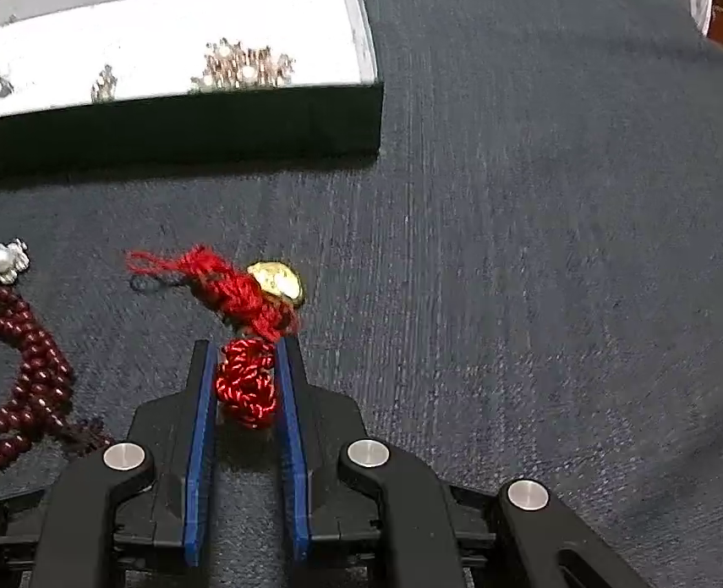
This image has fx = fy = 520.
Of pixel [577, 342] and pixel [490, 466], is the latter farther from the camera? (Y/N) N.
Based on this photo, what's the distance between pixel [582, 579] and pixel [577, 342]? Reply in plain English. From pixel [582, 579] to pixel [577, 342] it is 11.4cm.
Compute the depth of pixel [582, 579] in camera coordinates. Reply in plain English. From the lens, pixel [582, 579] is about 5.8cm away.
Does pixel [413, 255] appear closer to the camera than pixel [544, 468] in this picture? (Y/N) N.
